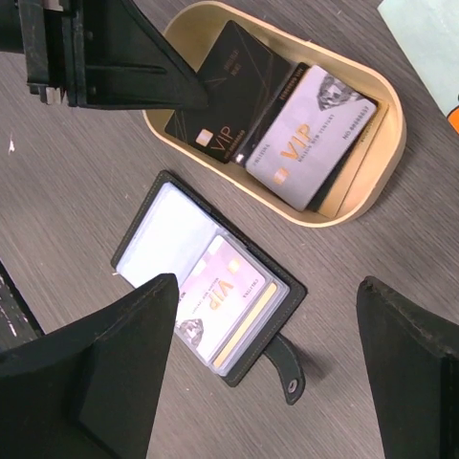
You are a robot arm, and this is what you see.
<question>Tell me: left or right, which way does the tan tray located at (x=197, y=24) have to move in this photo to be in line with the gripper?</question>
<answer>right</answer>
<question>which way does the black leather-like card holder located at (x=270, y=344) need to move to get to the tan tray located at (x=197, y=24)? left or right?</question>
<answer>left</answer>
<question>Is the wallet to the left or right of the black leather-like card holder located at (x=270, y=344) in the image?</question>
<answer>left</answer>
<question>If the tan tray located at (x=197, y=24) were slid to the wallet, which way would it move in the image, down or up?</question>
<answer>down</answer>
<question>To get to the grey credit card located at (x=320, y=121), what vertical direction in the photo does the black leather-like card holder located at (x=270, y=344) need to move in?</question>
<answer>up</answer>
